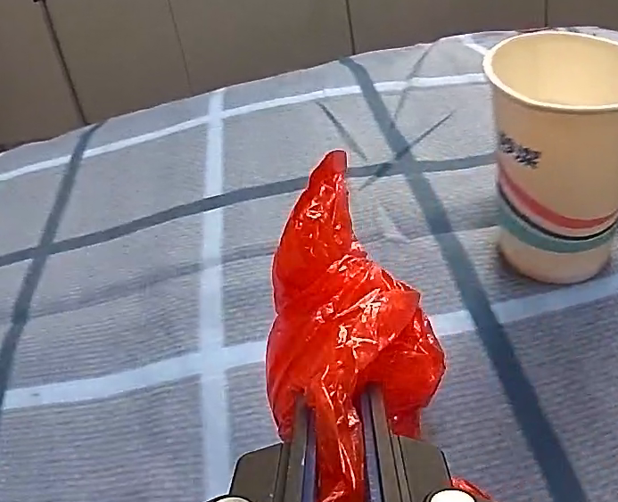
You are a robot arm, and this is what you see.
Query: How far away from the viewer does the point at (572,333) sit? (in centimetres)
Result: The depth is 18.8 cm.
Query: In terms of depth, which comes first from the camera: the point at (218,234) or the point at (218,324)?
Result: The point at (218,324) is nearer.
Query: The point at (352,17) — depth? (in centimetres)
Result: The point at (352,17) sits about 112.9 cm away.
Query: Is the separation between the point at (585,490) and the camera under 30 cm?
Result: Yes.
